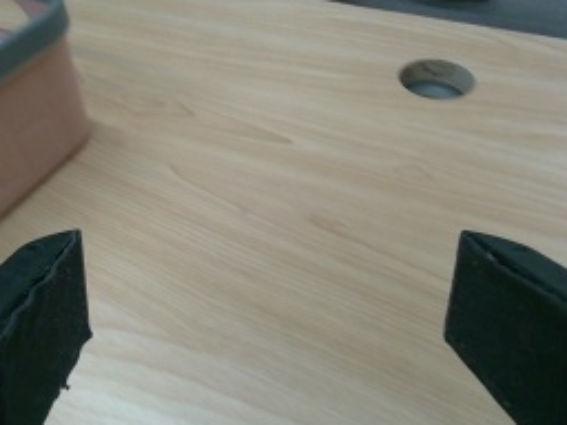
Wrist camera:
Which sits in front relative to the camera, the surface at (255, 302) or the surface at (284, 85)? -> The surface at (255, 302)
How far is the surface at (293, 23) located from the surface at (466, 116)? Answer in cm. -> 16.6 cm
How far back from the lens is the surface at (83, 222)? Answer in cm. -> 25.3 cm
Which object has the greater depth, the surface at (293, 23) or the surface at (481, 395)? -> The surface at (293, 23)
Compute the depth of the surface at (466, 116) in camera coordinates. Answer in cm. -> 31.7 cm
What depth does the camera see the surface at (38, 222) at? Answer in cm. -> 25.2 cm
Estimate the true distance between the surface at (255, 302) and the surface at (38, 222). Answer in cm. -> 13.1 cm
